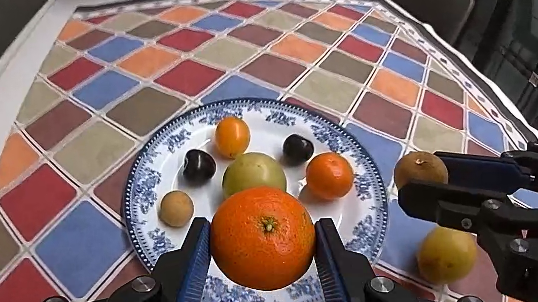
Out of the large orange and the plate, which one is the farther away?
the plate
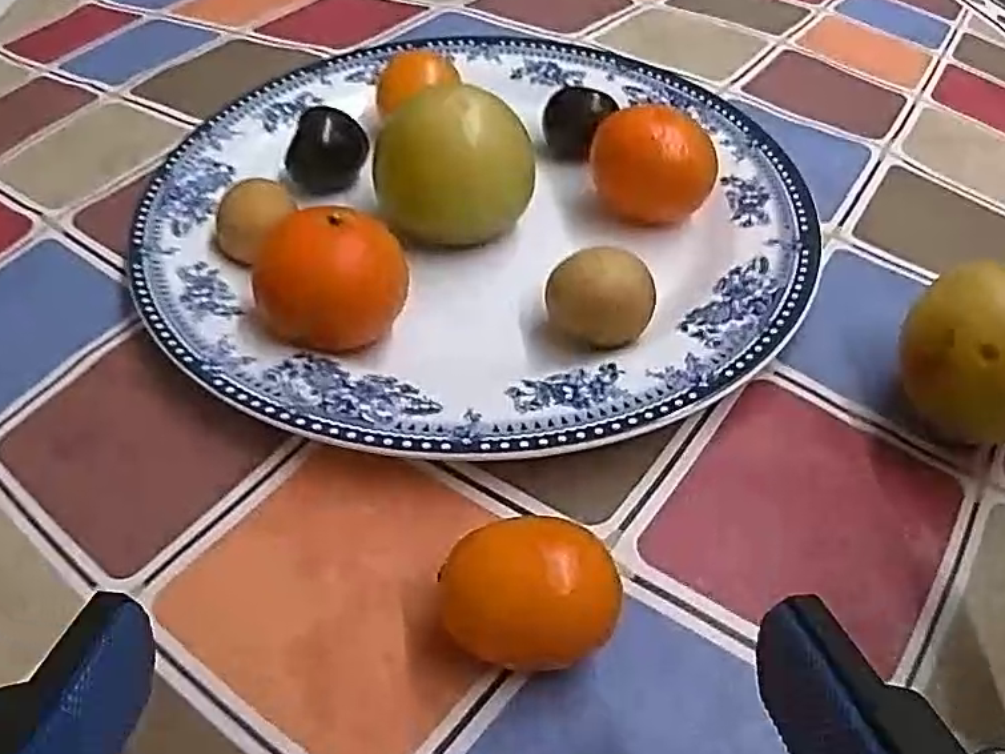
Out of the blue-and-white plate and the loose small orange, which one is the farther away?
the blue-and-white plate
